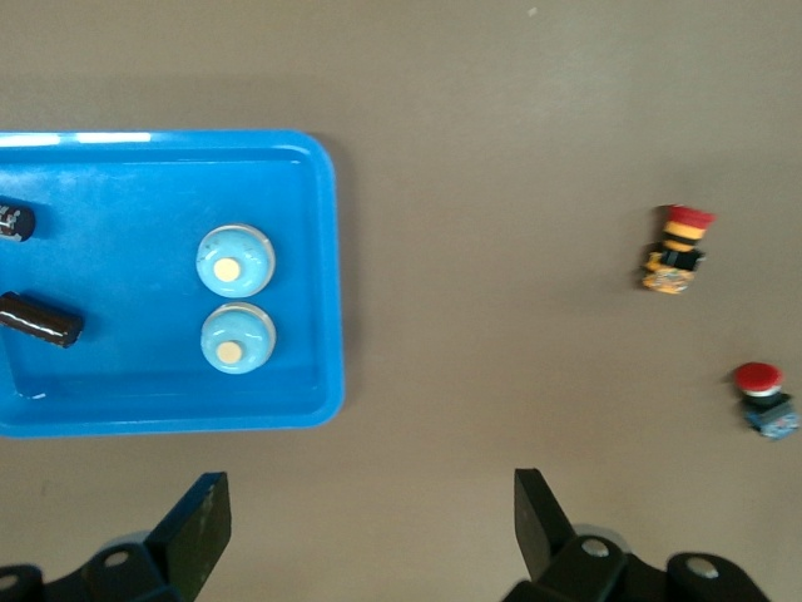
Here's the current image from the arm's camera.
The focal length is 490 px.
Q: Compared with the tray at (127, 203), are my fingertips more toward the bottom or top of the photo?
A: The fingertips are closer to the bottom edge than the tray at (127, 203).
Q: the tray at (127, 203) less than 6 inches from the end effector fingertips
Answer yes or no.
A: no
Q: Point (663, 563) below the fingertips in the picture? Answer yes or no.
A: Yes.
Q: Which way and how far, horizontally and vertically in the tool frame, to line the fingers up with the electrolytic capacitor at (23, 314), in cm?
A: The alignment correction needed for the electrolytic capacitor at (23, 314) in the end effector's frame is 30.8 centimeters left and 2.2 centimeters up.
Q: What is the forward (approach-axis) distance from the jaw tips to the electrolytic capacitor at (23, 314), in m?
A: Approximately 0.248 meters.
